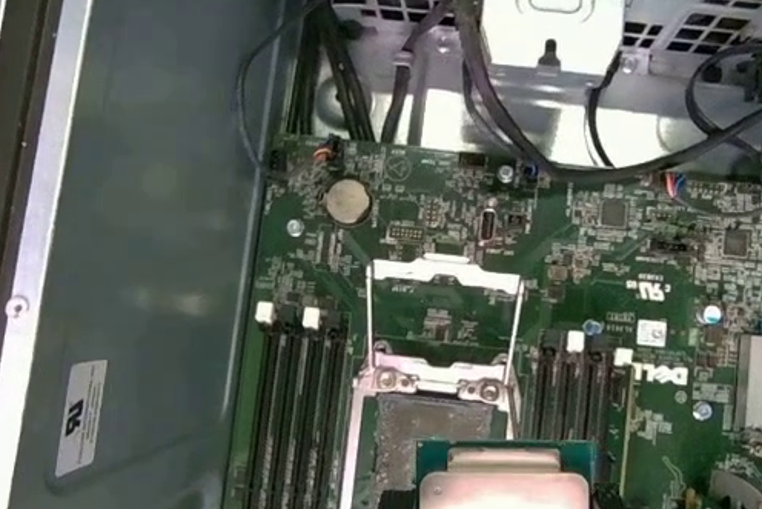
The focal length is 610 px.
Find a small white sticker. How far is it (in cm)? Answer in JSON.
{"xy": [88, 377], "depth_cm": 16.8}
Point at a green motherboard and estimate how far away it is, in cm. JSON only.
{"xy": [661, 326], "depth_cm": 27.9}
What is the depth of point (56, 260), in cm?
13.5
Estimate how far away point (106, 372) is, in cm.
17.6
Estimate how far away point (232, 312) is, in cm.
26.7
